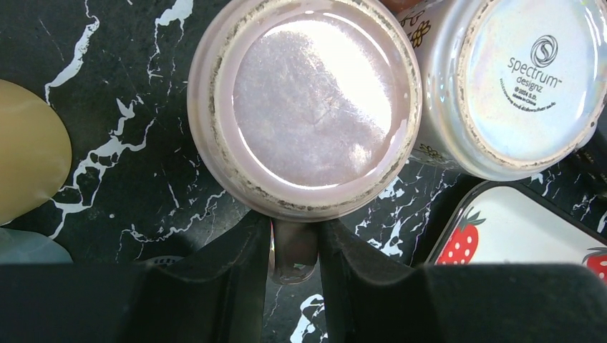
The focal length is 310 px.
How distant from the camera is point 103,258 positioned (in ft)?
0.68

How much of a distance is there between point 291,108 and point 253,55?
0.02 meters

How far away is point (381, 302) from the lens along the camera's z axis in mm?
48

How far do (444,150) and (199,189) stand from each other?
0.15m

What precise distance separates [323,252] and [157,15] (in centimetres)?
17.3

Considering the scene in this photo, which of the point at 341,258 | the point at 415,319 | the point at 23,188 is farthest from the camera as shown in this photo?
the point at 23,188

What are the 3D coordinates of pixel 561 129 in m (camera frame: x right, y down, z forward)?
(0.108, -0.018, 0.126)

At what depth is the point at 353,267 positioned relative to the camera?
2.91 inches

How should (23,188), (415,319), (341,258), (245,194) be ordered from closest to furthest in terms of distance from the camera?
1. (415,319)
2. (341,258)
3. (245,194)
4. (23,188)

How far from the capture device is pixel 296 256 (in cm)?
12.5

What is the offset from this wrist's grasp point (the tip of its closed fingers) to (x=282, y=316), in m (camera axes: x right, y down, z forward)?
(-0.010, 0.096, 0.097)

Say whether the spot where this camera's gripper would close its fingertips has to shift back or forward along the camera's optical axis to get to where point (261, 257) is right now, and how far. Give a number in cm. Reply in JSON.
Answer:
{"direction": "back", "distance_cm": 3.4}

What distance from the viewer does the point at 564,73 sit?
0.12 metres

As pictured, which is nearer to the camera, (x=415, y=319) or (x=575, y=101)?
(x=415, y=319)

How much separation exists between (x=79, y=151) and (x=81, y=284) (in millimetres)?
195

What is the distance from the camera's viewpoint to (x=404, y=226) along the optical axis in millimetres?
256

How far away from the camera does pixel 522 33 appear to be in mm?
113

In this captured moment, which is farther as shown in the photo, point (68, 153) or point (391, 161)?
point (68, 153)

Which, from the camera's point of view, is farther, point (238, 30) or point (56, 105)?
point (56, 105)

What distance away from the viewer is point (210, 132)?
0.322ft

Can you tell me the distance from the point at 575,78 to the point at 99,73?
241mm

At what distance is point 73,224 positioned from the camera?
198mm

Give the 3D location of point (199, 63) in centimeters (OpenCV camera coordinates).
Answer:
(-3.1, -3.5, 9.8)

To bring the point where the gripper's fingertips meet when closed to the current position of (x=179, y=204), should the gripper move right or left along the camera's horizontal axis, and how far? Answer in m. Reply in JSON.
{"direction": "left", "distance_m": 0.079}

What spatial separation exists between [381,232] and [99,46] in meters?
0.23

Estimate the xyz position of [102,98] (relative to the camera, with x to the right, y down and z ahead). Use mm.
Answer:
(-120, -46, 188)

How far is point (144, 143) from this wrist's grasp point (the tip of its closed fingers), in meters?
0.11
